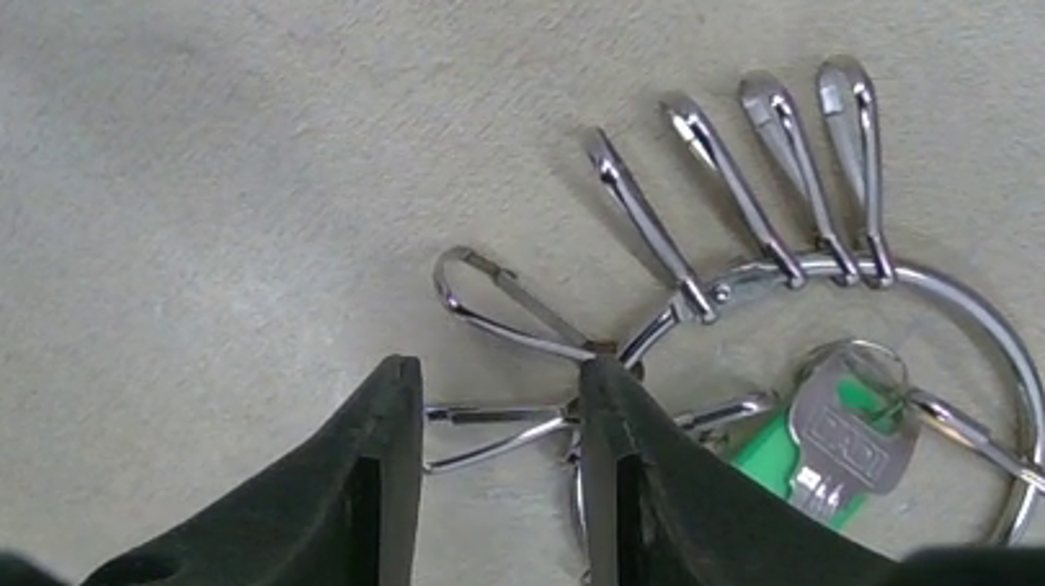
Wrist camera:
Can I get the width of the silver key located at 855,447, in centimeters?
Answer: 2.3 centimeters.
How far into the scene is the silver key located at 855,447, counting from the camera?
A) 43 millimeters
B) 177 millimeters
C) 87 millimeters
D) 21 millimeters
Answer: B
